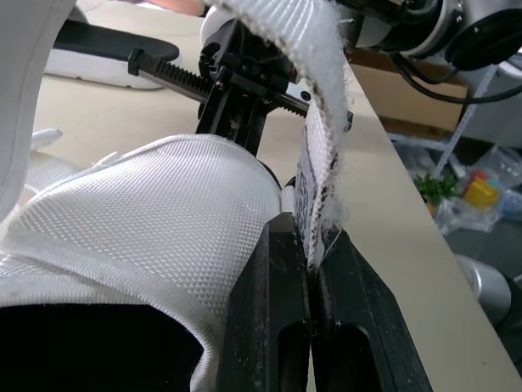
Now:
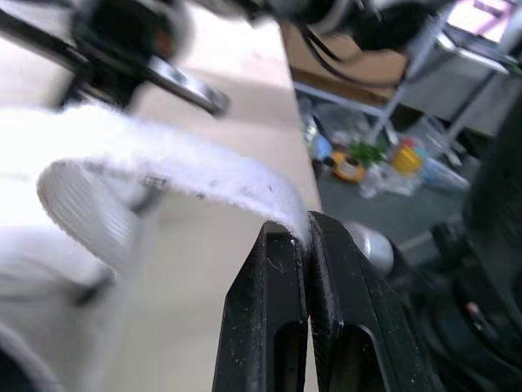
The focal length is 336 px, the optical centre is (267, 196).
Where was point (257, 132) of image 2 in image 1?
[352, 156]
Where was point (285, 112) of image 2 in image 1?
[375, 137]
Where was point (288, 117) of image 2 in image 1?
[379, 142]
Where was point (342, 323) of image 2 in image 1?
on the gripper
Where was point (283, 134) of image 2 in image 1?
[379, 157]
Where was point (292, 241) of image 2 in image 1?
on the gripper
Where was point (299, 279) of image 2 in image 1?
on the gripper
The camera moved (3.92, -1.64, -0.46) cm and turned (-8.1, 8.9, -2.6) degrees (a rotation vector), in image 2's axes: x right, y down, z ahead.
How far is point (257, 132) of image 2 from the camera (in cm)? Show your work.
Same point in image 1: (352, 156)
Lens distortion: small
With the camera's turn undone = (352, 156) rotated by (8.1, -8.9, 2.6) degrees = (302, 111)
Parallax in x = 302 − 257 = 45 px
Pixels from centre = 302 − 267 = 35 px
Depth = (focal length × move right − pixels from centre × move ahead) ÷ parallax = (336 × 3.92 − 35 × (-0.46)) ÷ 45 = (1317.12 − (-16.1)) ÷ 45 = 1333.22 ÷ 45 = 29.6 cm
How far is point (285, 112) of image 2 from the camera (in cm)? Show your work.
Same point in image 1: (375, 137)
Lens distortion: small
With the camera's turn undone = (375, 137) rotated by (8.1, -8.9, 2.6) degrees = (326, 93)
Parallax in x = 326 − 285 = 41 px
Pixels from centre = 326 − 267 = 59 px
Depth = (focal length × move right − pixels from centre × move ahead) ÷ parallax = (336 × 3.92 − 59 × (-0.46)) ÷ 41 = (1317.12 − (-27.14)) ÷ 41 = 1344.26 ÷ 41 = 32.8 cm
